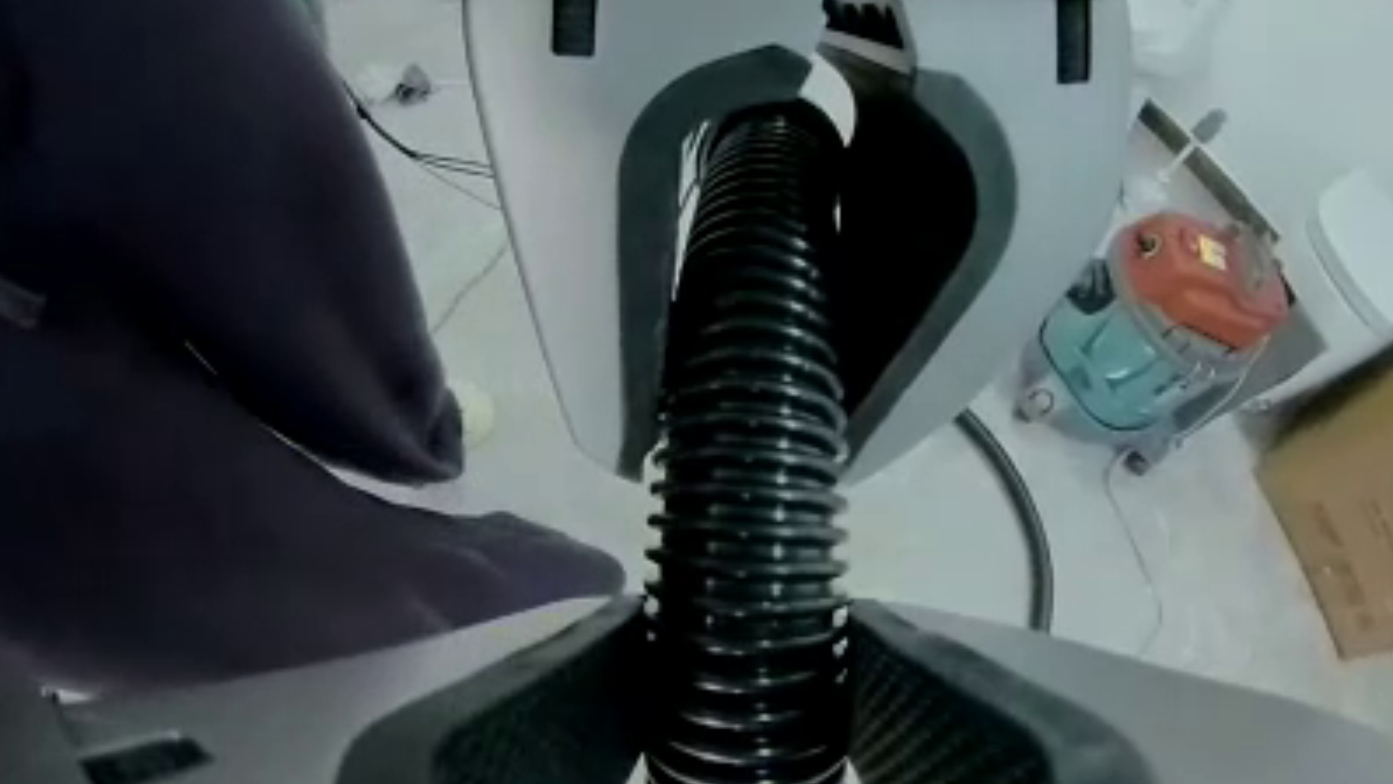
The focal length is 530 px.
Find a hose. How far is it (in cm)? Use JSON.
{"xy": [747, 596], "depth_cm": 8.0}
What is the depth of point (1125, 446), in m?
0.940
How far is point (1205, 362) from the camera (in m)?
0.679
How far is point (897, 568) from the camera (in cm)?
82.2
